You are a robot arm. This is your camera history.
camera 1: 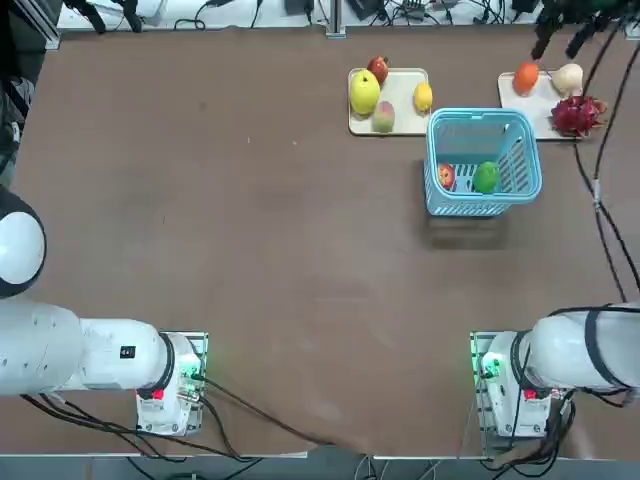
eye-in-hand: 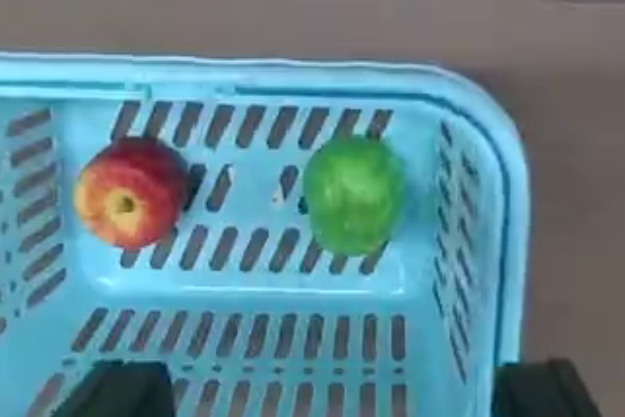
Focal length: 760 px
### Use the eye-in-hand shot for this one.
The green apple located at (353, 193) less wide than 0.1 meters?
yes

